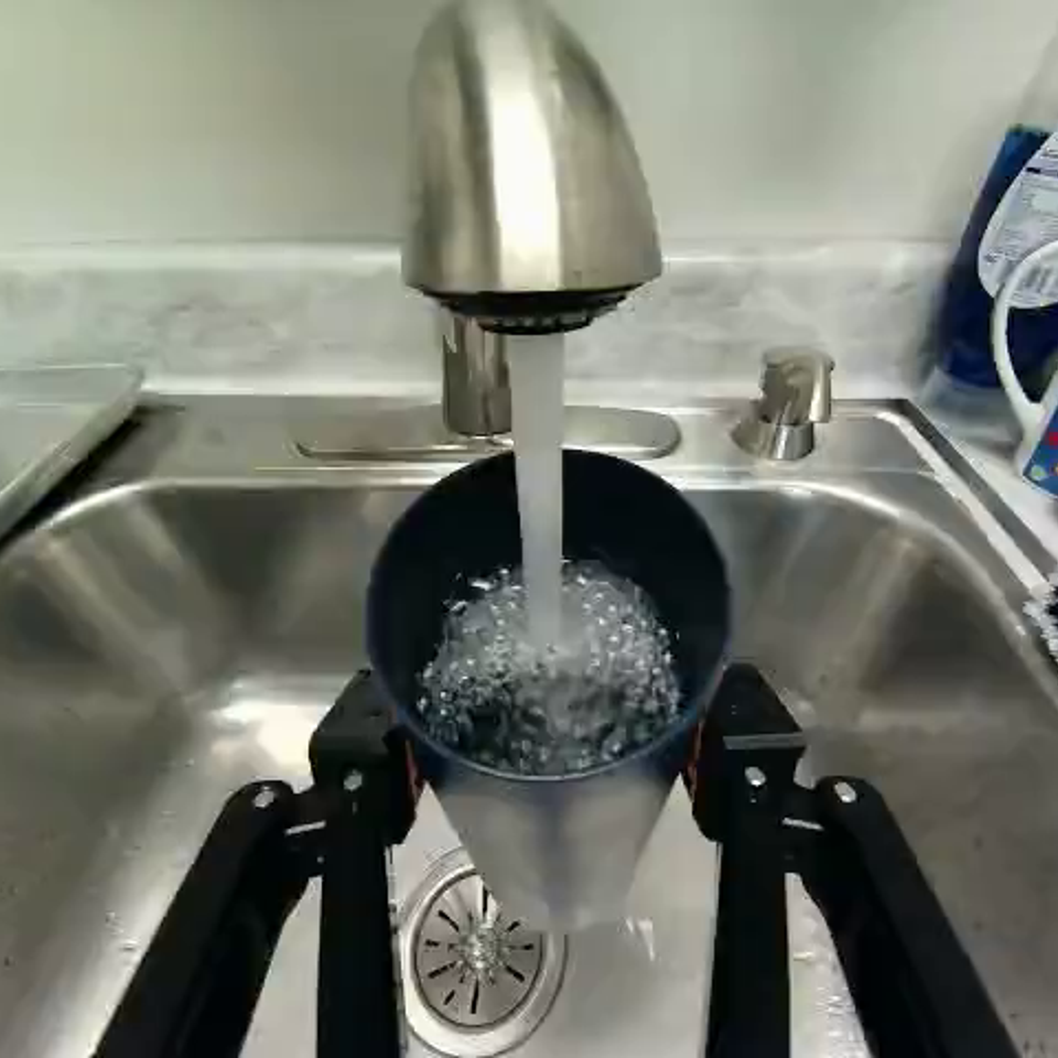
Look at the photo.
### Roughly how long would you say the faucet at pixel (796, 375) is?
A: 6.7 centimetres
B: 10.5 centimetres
A

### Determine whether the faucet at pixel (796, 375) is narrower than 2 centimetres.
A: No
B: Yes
A

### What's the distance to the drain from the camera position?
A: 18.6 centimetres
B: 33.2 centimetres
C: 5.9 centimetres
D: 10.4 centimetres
B

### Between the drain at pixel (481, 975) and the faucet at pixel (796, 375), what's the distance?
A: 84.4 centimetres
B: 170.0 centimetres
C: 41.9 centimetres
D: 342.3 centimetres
C

